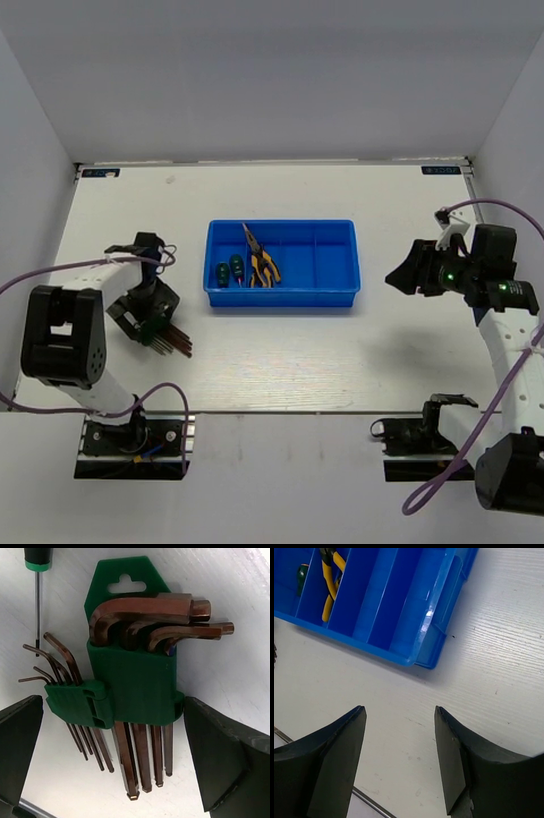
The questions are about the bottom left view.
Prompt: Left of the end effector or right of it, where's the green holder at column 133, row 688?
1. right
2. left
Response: 1

